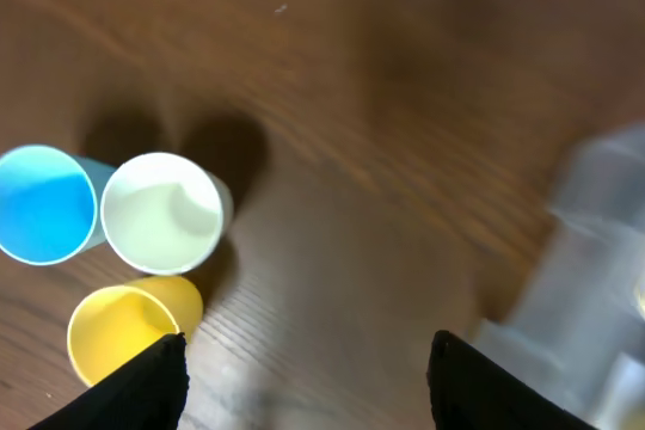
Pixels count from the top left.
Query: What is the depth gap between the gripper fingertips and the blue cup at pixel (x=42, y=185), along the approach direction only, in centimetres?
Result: The fingertips would draw level with the blue cup at pixel (x=42, y=185) after a forward move of 19.8 centimetres.
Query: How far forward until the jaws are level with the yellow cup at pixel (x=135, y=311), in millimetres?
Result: Projected onto the approach axis, the distance from the fingertips to the yellow cup at pixel (x=135, y=311) comes to 183 millimetres.
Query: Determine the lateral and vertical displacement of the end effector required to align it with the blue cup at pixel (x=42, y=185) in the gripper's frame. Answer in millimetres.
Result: The alignment correction needed for the blue cup at pixel (x=42, y=185) in the gripper's own frame is 192 millimetres to the left and 34 millimetres down.
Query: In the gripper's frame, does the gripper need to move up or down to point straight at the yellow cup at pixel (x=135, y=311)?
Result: In gripper coordinates, pointing straight at the yellow cup at pixel (x=135, y=311) requires the gripper to move down.
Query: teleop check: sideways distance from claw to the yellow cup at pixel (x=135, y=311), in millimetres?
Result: Taken left-right from the claw, the yellow cup at pixel (x=135, y=311) is located 135 millimetres to the left.
